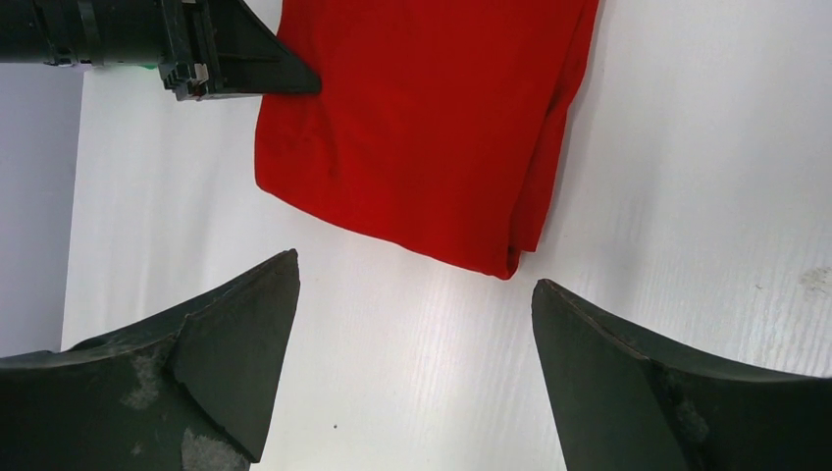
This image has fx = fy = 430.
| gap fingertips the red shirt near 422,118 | 0.171 m |
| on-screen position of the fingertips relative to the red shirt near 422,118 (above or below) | below |
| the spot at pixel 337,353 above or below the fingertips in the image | below |
